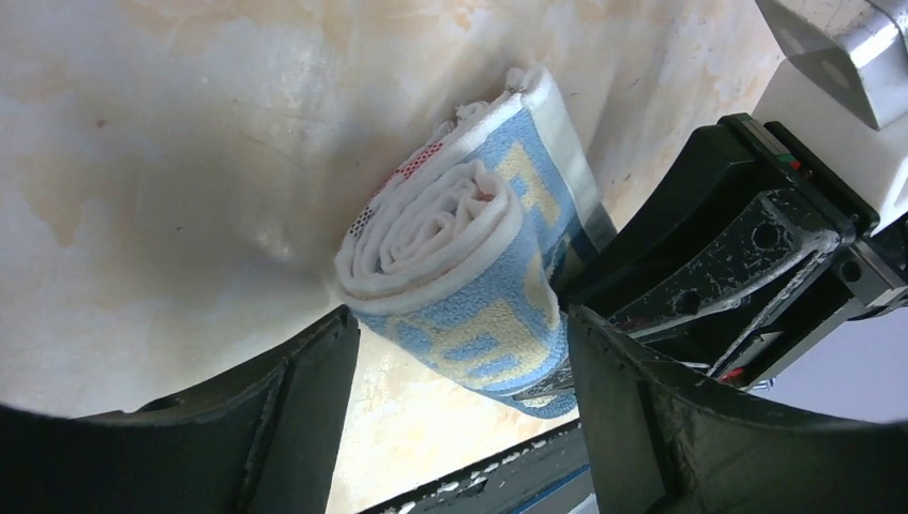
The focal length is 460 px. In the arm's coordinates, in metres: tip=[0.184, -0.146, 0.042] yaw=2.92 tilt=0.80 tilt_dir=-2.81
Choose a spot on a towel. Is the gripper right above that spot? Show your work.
Towel: pixel (481, 227)
Going straight down, the gripper lands at: (400, 276)
Offset right in the image ~ -0.001 m
Offset up in the image ~ 0.035 m
Image right, in the arm's axes = (cos(yaw), sin(yaw)) = (cos(2.92), sin(2.92)) = (-0.976, 0.220)
Image up, in the arm's axes = (-sin(yaw), cos(yaw)) = (-0.220, -0.976)
Move = offset right * image right + offset up * image up = -0.001 * (-0.976, 0.220) + 0.035 * (-0.220, -0.976) = (-0.007, -0.034) m
Target = tip + move = (0.184, -0.146) + (-0.007, -0.034) = (0.177, -0.180) m
Length of the move = sqrt((-0.007)**2 + (-0.034)**2) = 0.035 m
Lined up (within 0.02 m)? 0.035 >= 0.02, so no
